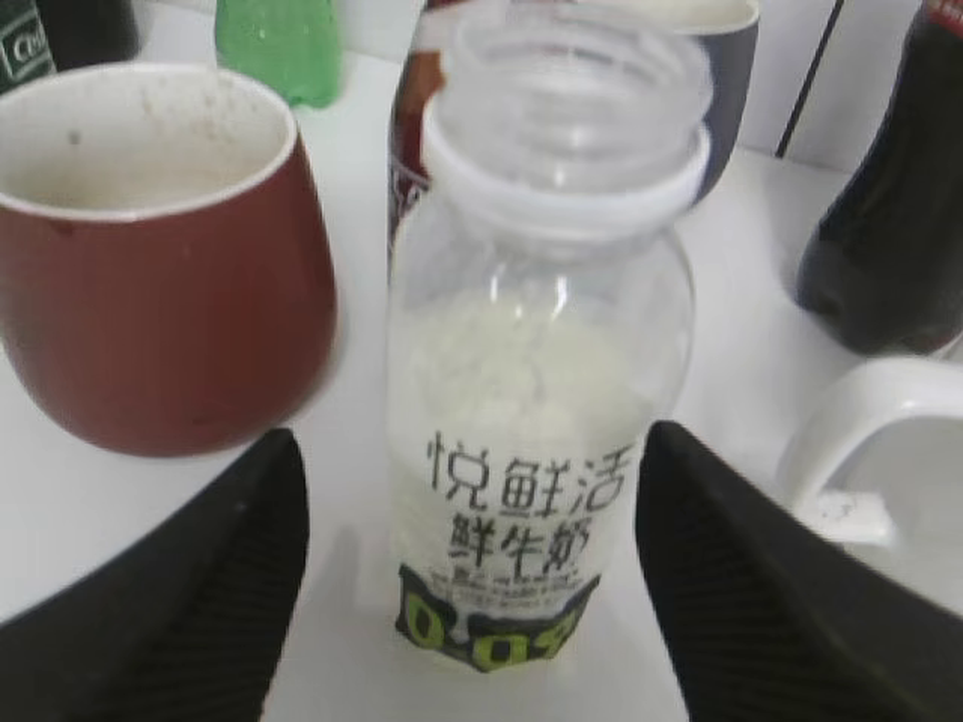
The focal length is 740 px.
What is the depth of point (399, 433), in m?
0.129
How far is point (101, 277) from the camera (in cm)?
16.1
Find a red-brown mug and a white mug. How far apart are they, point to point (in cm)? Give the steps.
Red-brown mug: pixel (169, 307), depth ≈ 16.8 cm
White mug: pixel (870, 470), depth ≈ 18.9 cm
Offset across the image ≈ 17.4 cm
Depth offset = 18.9 - 16.8 = 2.1 cm
Total distance = √(offset across the image² + depth offset²) = √(17.4² + 2.1²) = 17.5 cm
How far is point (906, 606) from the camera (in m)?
0.072
